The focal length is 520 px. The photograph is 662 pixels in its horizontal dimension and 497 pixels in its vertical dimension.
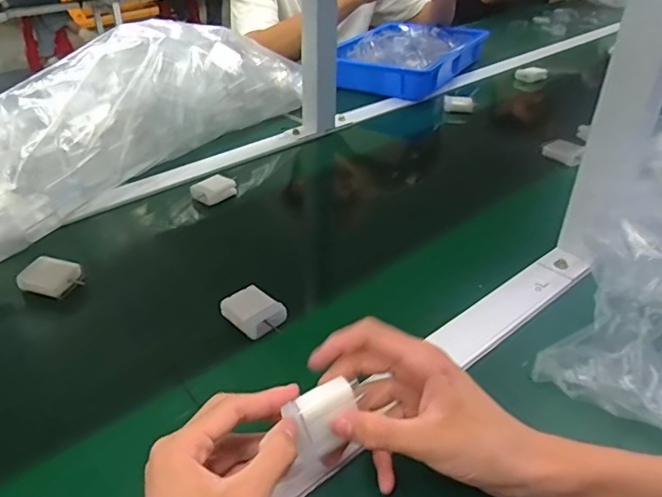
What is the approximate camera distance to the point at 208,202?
65.4 cm

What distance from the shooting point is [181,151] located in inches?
28.79

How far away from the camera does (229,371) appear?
1.489 feet

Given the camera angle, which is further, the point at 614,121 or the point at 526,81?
the point at 526,81

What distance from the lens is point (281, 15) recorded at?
3.721ft

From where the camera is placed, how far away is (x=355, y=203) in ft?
4.44

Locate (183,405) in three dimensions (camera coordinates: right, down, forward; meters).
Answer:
(-0.117, 0.123, 0.418)

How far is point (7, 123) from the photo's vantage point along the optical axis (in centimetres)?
65.8

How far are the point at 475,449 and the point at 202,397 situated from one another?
21.2cm

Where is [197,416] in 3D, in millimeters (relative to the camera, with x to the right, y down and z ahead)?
(-79, 98, 313)

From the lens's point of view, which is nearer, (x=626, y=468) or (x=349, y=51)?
(x=626, y=468)

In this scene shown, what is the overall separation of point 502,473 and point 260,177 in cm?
64.9

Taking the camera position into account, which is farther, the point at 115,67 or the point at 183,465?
the point at 115,67

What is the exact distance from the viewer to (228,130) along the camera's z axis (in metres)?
0.82

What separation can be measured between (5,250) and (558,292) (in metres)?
0.58

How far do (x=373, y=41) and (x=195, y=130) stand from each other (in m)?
0.54

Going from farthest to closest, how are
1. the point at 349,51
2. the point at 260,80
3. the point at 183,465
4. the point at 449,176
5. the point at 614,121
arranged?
the point at 449,176
the point at 349,51
the point at 260,80
the point at 614,121
the point at 183,465

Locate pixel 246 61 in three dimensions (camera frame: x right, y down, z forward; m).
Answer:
(-0.135, -0.299, 0.802)

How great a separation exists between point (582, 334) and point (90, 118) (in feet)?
2.00

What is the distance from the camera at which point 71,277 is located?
520 mm

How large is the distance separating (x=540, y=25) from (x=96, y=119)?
4.124 feet

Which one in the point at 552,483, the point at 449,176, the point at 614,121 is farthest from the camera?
the point at 449,176

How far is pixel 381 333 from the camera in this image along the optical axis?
0.36m
